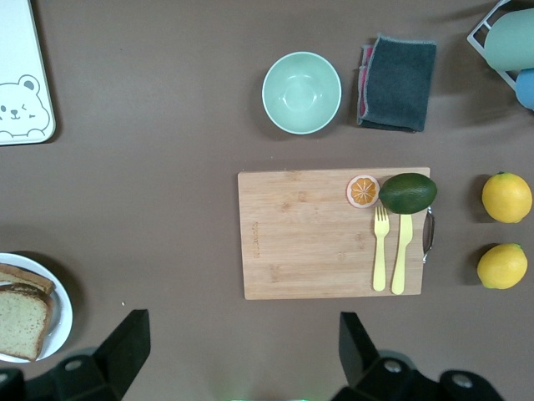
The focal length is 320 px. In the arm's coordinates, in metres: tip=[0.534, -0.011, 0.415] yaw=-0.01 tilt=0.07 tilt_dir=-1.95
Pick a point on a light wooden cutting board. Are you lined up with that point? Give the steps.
Light wooden cutting board: at (334, 233)
Spot straight below the gripper: (266, 193)
Offset right in the image: about 0.119 m
Offset up in the image: about -0.074 m
Image right, in the arm's axes = (cos(yaw), sin(yaw)) = (cos(-0.01), sin(-0.01)) = (1.000, -0.010)
Image up, in the arm's axes = (-sin(yaw), cos(yaw)) = (0.010, 1.000)
Move = offset right * image right + offset up * image up = 0.119 * (1.000, -0.010) + (-0.074) * (0.010, 1.000) = (0.118, -0.075) m
Goal = tip + move = (0.534, -0.011) + (0.118, -0.075) = (0.652, -0.086) m
Length of the move = sqrt(0.118^2 + (-0.075)^2) = 0.140 m
Lined up (within 0.02 m)? 0.140 >= 0.02, so no
